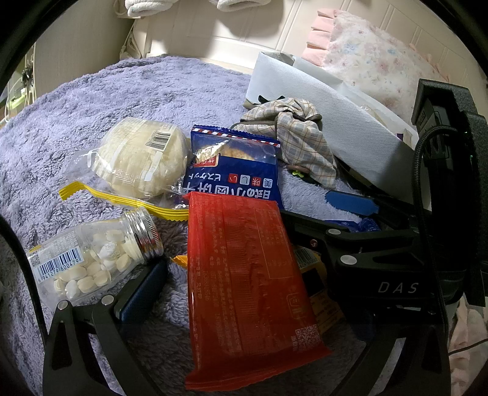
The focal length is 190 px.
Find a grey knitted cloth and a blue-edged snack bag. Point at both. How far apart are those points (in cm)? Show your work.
Grey knitted cloth: pixel (185, 92), depth ≈ 24.2 cm
Blue-edged snack bag: pixel (232, 162), depth ≈ 13.1 cm
Gap in the image plane ≈ 17.1 cm
Depth gap = 24.2 - 13.1 = 11.1 cm
Total distance = √(gap in the image plane² + depth gap²) = √(17.1² + 11.1²) = 20.4 cm
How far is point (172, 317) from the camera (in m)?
0.082
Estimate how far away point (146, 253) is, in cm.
8.2
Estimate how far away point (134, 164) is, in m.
0.095
